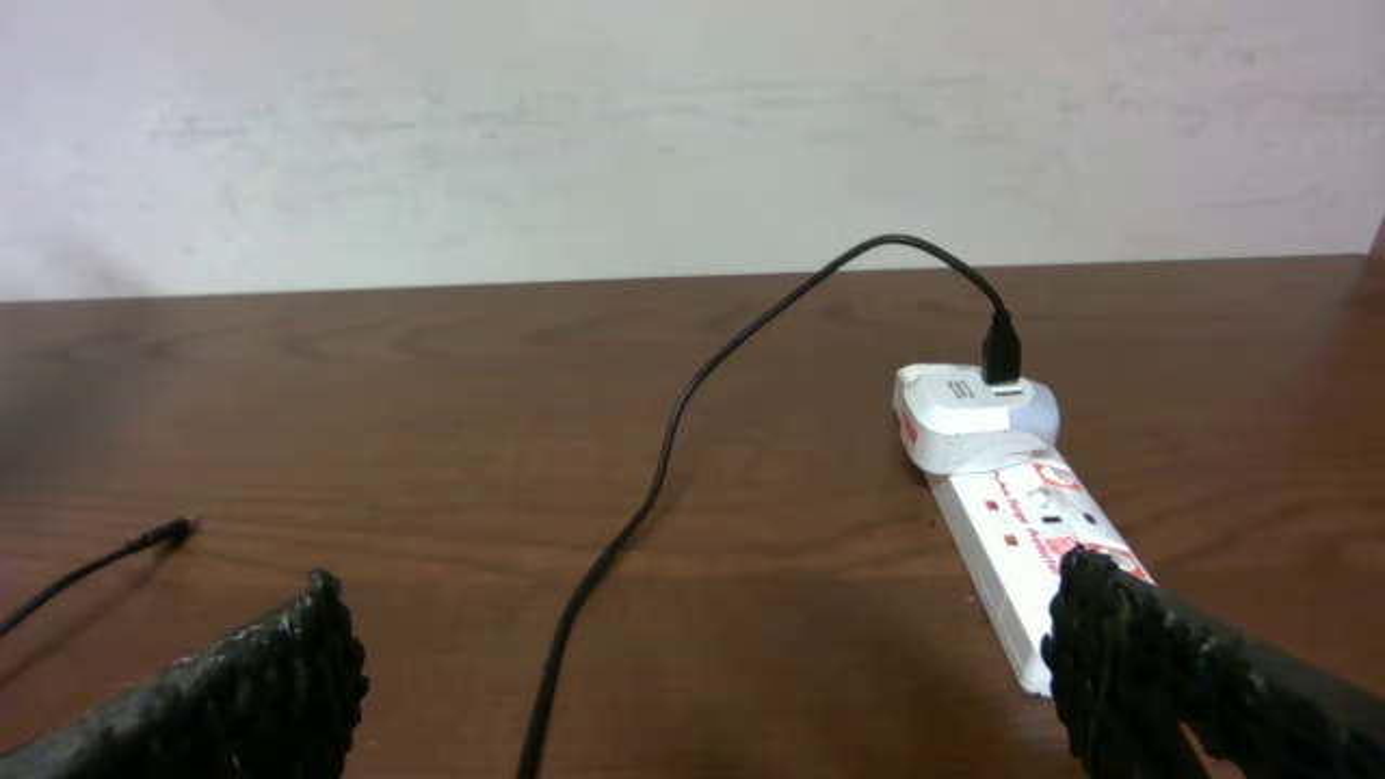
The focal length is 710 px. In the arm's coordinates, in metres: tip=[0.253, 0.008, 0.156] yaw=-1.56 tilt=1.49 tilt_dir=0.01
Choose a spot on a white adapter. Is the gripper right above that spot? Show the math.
White adapter: at (979, 429)
Where the gripper would land: below the picture
Error right in the picture ≈ 0.129 m
Error up in the picture ≈ 0.205 m
Picture right, in the arm's axes = (cos(yaw), sin(yaw)) = (cos(-1.56), sin(-1.56)) = (0.011, -1.000)
Picture up, in the arm's axes = (-sin(yaw), cos(yaw)) = (1.000, 0.011)
Move = error right × picture right + error up × picture up = 0.129 × (0.011, -1.000) + 0.205 × (1.000, 0.011) = (0.206, -0.127) m
Target = tip + move = (0.253, 0.008) + (0.206, -0.127) = (0.459, -0.119) m
Distance to move = √(0.206² + (-0.127)²) = 0.242 m
Lined up (within 0.02 m)? 0.242 ≥ 0.02, so no
